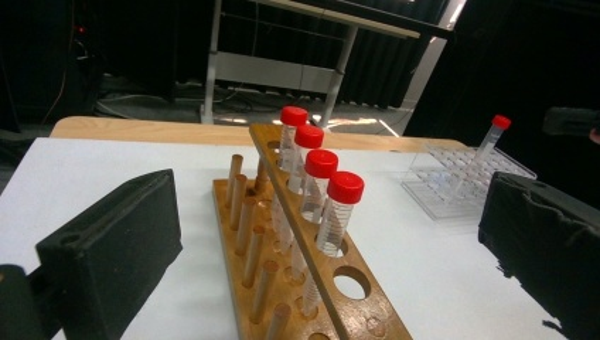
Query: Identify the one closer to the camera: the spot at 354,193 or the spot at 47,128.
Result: the spot at 354,193
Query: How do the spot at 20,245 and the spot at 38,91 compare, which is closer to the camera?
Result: the spot at 20,245
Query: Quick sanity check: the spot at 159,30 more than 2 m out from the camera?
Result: no
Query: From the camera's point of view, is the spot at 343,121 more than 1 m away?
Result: yes
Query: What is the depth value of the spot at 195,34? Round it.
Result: 2.0 m
